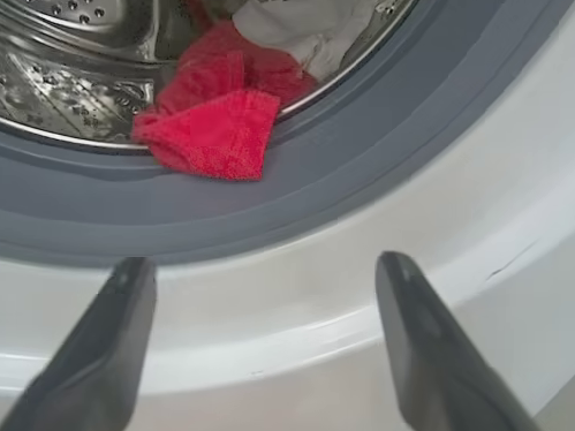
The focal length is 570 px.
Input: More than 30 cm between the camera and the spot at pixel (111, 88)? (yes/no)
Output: Yes
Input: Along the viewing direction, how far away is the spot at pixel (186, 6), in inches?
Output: 21.5 in
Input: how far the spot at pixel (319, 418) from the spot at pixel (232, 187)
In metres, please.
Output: 0.176 m
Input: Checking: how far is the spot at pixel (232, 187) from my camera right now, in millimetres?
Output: 272 mm
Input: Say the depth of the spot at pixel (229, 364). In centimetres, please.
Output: 31.3 cm
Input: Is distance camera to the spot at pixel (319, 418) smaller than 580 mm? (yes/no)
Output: Yes
